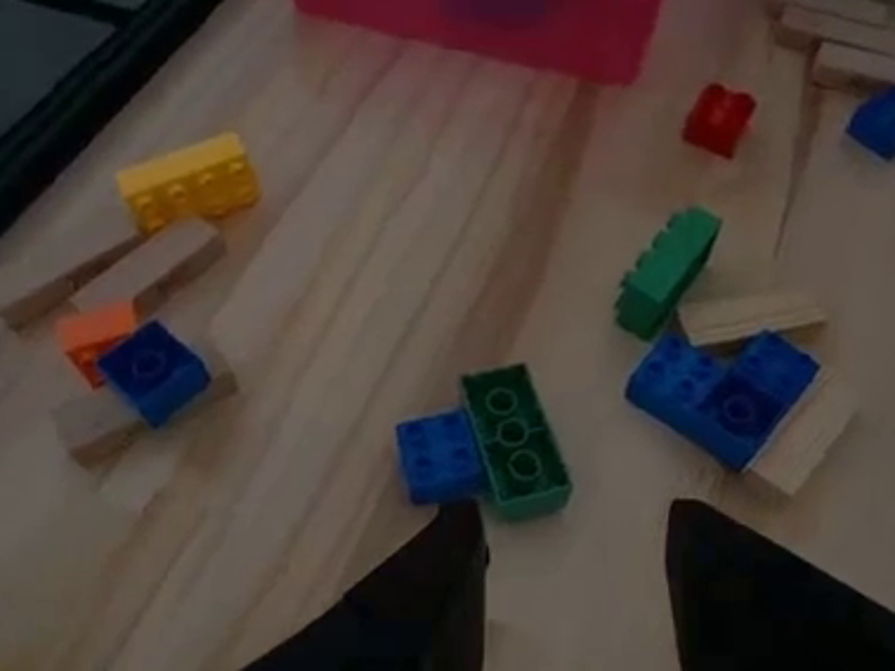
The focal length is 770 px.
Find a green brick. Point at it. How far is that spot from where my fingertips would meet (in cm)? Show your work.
Where the fingertips would meet: pixel (583, 542), depth ≈ 11.0 cm
Green brick: pixel (518, 438), depth ≈ 32.9 cm
Forward = object depth - fingertip depth = 32.9 - 11.0 = 21.9 cm
Right of the fingertips ≈ -0.8 cm
Down from the fingertips ≈ -0.6 cm
Total distance = √(forward² + right² + down²) = √(21.9² + (-0.8)² + (-0.6)²) = 21.9 cm
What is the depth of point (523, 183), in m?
0.431
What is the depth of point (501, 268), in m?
0.399
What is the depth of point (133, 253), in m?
0.376
